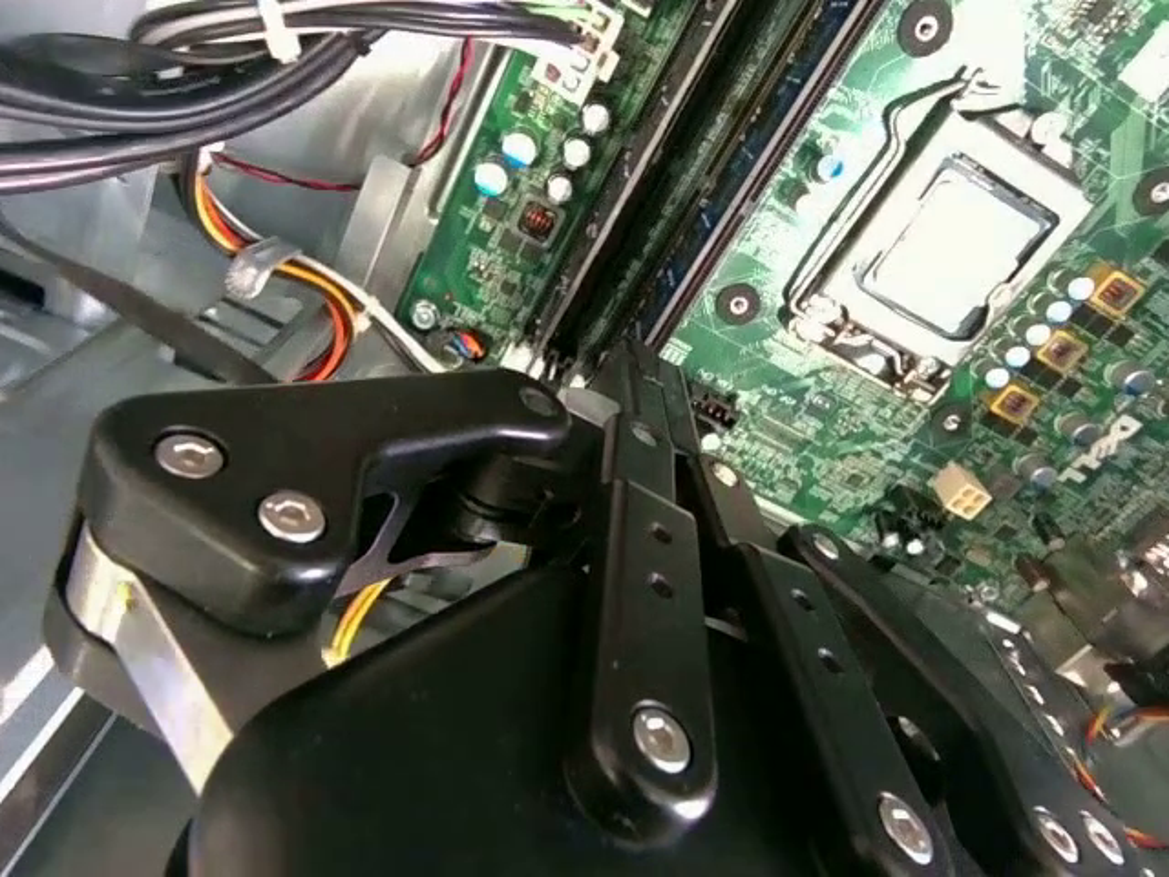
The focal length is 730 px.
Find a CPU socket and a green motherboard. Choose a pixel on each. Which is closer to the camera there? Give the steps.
CPU socket: pixel (959, 211), depth ≈ 17.6 cm
Green motherboard: pixel (1042, 424), depth ≈ 21.2 cm
Comparison: 17.6 < 21.2
Closer to the camera: CPU socket
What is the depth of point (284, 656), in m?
0.072
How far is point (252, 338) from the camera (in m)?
0.206
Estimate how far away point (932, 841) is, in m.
0.066
